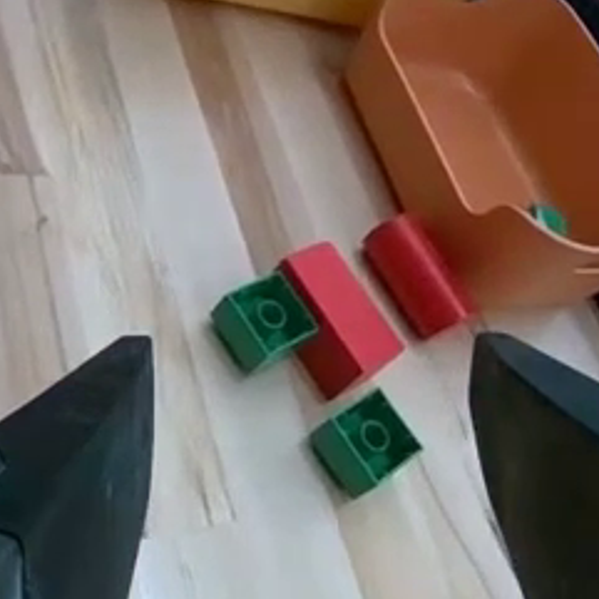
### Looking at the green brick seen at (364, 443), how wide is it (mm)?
37 millimetres.

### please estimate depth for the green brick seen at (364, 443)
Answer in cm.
32.3 centimetres.

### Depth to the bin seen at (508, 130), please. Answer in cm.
52.9 centimetres.

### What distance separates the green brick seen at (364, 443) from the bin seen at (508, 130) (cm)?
28.7 centimetres.

